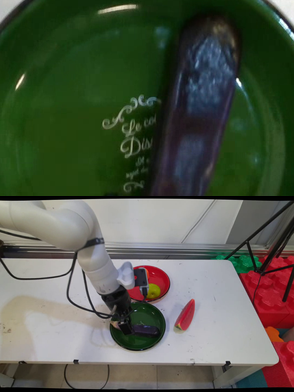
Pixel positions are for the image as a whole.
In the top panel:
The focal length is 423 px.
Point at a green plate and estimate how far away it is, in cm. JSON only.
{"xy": [50, 137], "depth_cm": 28.1}
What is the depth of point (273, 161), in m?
0.28
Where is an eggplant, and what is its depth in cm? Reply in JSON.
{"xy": [193, 137], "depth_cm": 25.2}
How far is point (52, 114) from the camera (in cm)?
28.0
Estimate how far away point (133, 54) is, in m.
0.28
